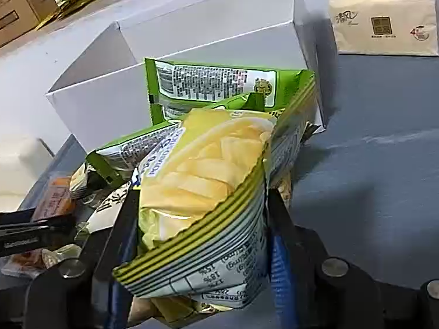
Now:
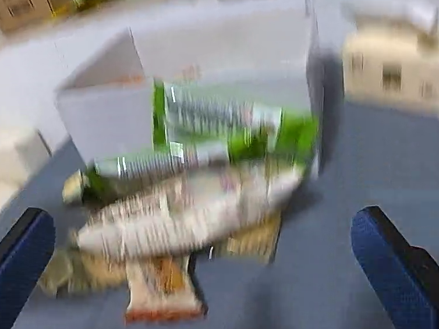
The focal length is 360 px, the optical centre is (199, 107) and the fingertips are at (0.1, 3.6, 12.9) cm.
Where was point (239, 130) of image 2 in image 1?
[235, 94]
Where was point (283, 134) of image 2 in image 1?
[281, 90]
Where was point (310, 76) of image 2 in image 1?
[300, 35]
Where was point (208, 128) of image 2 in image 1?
[204, 96]
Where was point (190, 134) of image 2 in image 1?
[187, 105]
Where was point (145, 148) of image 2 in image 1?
[145, 129]
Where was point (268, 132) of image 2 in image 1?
[264, 90]
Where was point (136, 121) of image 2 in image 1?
[132, 103]
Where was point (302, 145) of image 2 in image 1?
[301, 97]
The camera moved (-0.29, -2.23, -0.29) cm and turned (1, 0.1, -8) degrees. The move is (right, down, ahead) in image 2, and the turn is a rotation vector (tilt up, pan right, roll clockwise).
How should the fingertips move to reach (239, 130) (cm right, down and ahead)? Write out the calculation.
Same point in image 1: (235, 94)
Lens distortion: small
Corrected for the turn = (235, 94) rotated by (-1, -0.1, 8) degrees = (235, 105)
Parallax in y = 105 − 130 = -25 px
Pixels from centre = 105 − 107 = -2 px
Depth = (focal length × move down − pixels from centre × move ahead) / parallax = (360 × (-2.23) − (-2) × (-0.29)) / (-25) = (-802.8 − 0.58) / (-25) = -803.38 / (-25) = 32.1 cm
Right of the camera = (x − centre x) × depth / focal length = (239 − 199) × 32.1 / 360 = 3.6 cm
Down from the camera = (y − centre y) × depth / focal length = (130 − 107) × 32.1 / 360 = 2.1 cm
Offset = (right, down, depth) − fingertips = (3.6, 2.1, 32.1) − (0.1, 3.6, 12.9) = (3.5, -1.5, 19.2) cm
Between the fingers? no
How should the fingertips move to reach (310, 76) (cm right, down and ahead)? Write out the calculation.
Same point in image 1: (300, 35)
Lens distortion: too large to triangulate
Depth by eye ≈ 30.1 cm
Right of the camera ≈ 9.7 cm
Down from the camera ≈ -2.7 cm
Offset = (right, down, depth) − fingertips = (9.7, -2.7, 30.1) − (0.1, 3.6, 12.9) = (9.6, -6.3, 17.2) cm
Between the fingers? no
